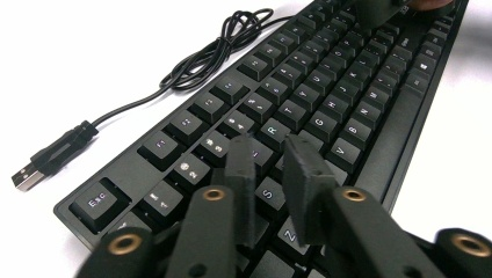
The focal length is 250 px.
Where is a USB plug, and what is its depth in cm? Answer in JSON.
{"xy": [53, 156], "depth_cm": 13.4}
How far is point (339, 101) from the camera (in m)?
0.162
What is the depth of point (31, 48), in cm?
19.6
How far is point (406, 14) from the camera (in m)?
0.245
